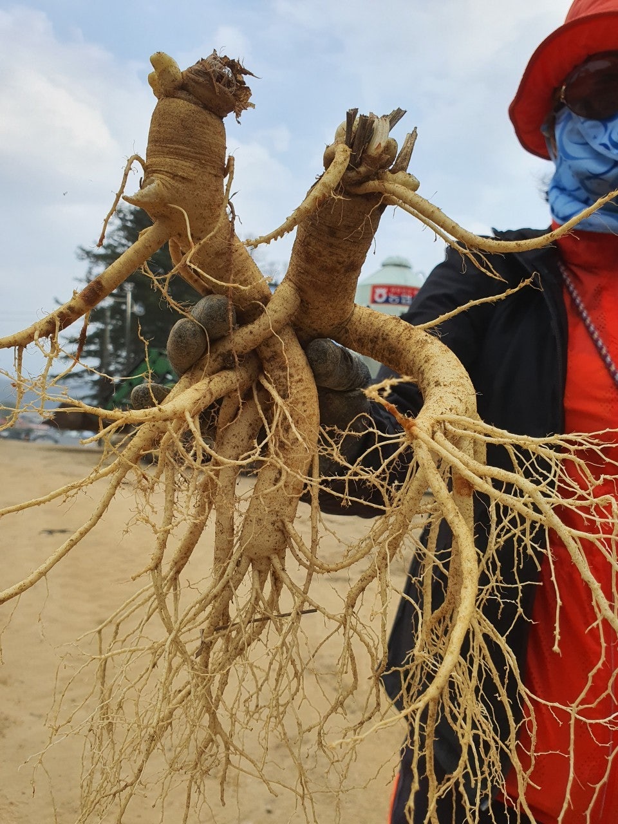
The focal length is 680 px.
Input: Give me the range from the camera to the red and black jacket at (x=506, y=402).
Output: It's about 0.775 metres away.
